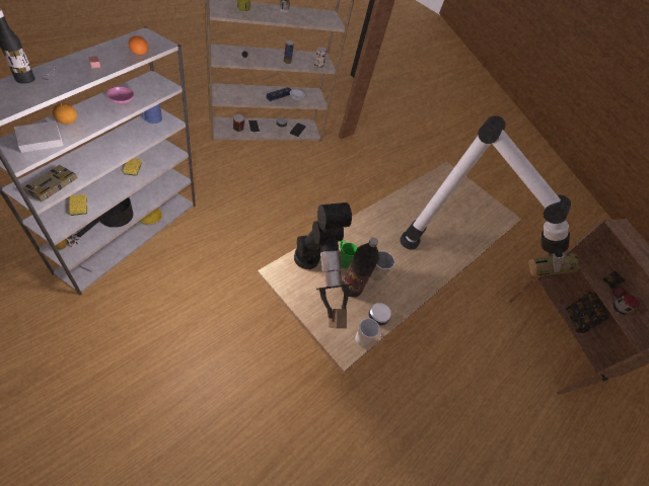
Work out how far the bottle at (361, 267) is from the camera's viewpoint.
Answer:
approximately 141 centimeters
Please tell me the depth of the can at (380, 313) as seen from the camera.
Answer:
approximately 150 centimeters
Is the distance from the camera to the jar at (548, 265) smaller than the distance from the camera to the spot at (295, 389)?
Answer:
yes
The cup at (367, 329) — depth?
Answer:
approximately 145 centimeters
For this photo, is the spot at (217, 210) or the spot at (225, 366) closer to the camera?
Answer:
the spot at (225, 366)
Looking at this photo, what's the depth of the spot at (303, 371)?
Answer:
approximately 201 centimeters
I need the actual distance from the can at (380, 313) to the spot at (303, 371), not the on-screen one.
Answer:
approximately 71 centimeters
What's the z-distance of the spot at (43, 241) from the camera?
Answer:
approximately 217 centimeters
